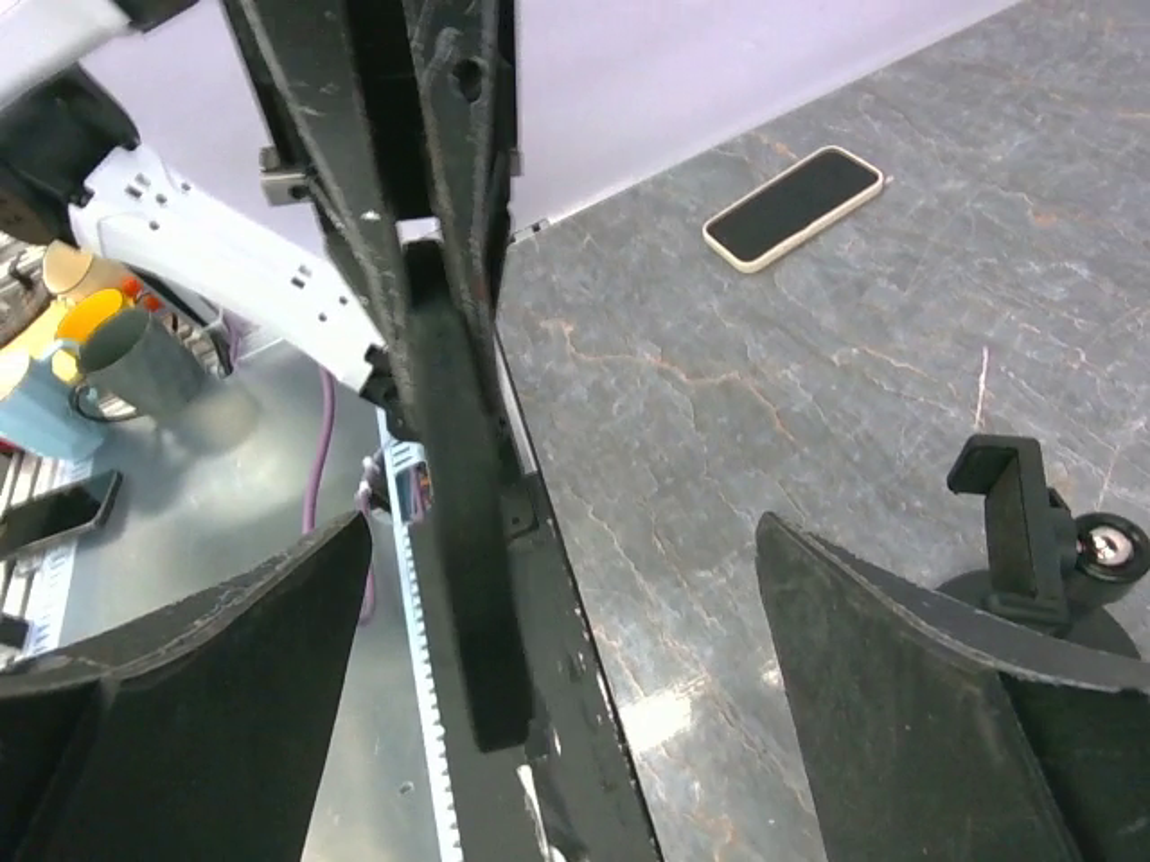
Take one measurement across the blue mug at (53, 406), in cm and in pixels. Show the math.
Actual span ≈ 11.9 cm
Endpoints: (53, 343), (53, 457)
Span in pixels = 457 - 343 = 114 px
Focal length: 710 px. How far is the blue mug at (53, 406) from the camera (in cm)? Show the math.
Distance from the camera = focal length × actual span / span in pixels = 710 × 11.9 / 114 = 74.1 cm
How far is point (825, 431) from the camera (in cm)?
50.0
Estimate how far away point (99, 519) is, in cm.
69.3
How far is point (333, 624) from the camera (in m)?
0.128
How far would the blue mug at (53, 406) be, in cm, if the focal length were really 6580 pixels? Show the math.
Distance from the camera = focal length × actual span / span in pixels = 6580 × 11.9 / 114 = 686.9 cm
